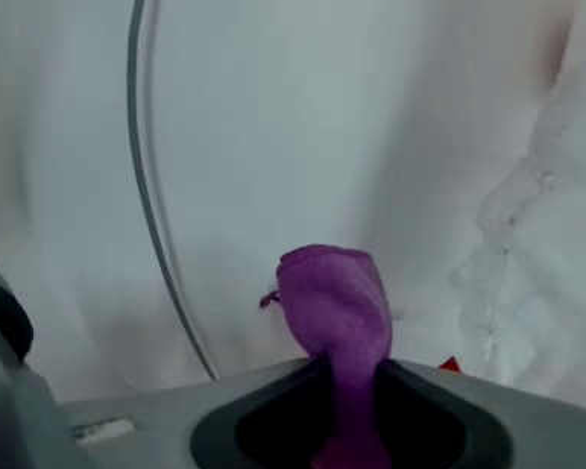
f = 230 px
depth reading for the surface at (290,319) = 11.0 cm.
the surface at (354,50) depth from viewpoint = 11.5 cm.
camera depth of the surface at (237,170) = 16.7 cm.
